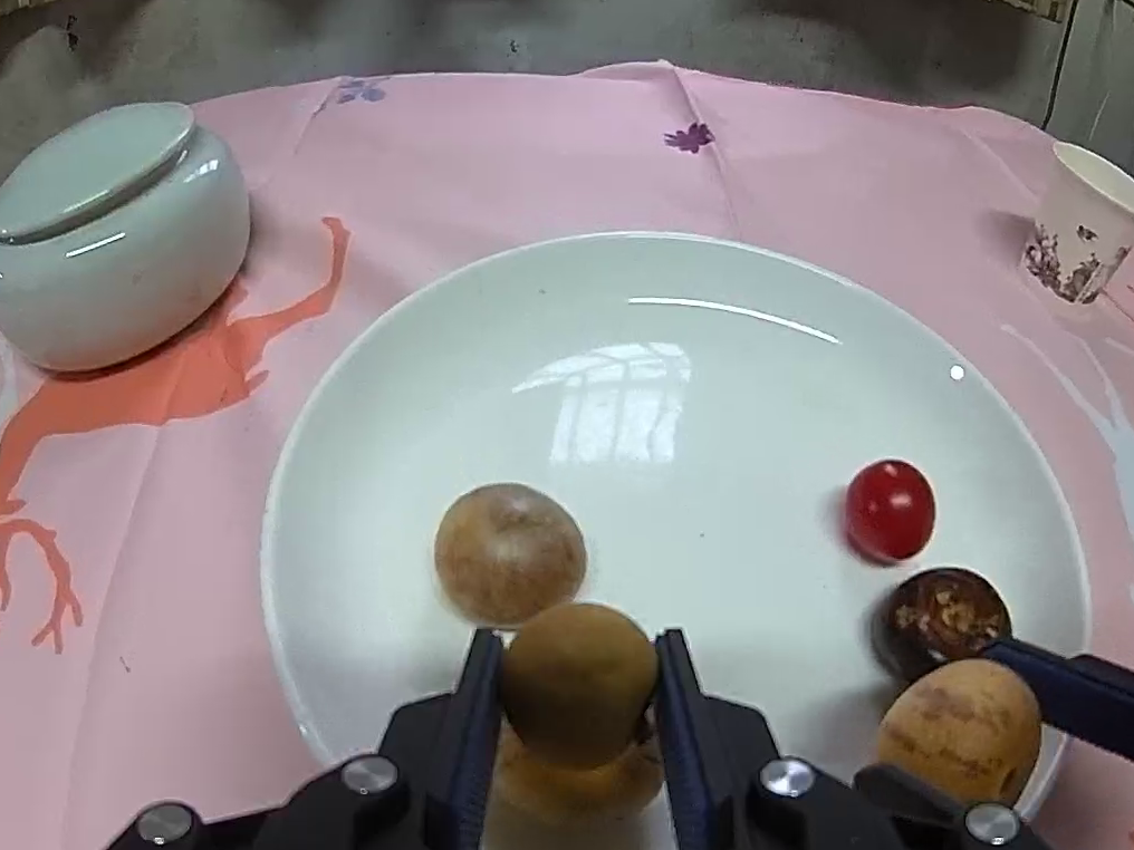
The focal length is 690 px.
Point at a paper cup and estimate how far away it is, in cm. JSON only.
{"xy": [1092, 213], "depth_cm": 26.6}
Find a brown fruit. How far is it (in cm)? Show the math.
Location: (509, 551)
Endpoints: (441, 584), (572, 519)
Size in pixels = √((572 - 441)² + (584 - 519)²) = 146 px
Actual size ≈ 3.9 cm
Distance = focal length × actual size / size in pixels = 690 × 3.9 / 146 = 18.4 cm
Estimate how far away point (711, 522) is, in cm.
21.8
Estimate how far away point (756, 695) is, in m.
0.183
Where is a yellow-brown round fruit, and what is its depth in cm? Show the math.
Location: (577, 672)
Endpoints: (505, 656), (643, 711)
Size in pixels = √((643 - 505)² + (711 - 656)²) = 149 px
Actual size ≈ 2.5 cm
Distance = focal length × actual size / size in pixels = 690 × 2.5 / 149 = 11.6 cm
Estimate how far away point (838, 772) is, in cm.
16.8
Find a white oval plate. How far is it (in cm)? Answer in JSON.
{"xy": [701, 395], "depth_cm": 24.8}
